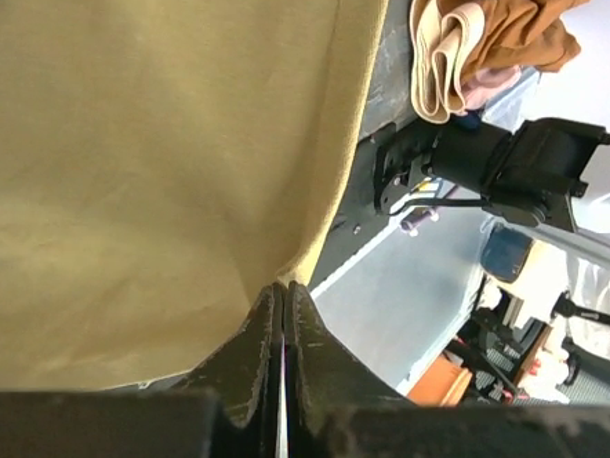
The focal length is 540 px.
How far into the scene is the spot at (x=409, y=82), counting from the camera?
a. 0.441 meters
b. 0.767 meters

a.

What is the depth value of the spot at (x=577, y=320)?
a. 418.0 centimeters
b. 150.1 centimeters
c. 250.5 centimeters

b.

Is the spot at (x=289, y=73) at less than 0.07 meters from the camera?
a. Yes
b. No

b.

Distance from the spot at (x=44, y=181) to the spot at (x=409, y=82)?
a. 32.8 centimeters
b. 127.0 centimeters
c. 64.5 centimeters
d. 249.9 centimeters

a.

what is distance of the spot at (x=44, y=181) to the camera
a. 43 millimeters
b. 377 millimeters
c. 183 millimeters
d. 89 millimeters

c.

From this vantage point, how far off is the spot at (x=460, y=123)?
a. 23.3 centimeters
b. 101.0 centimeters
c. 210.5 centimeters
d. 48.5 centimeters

d.

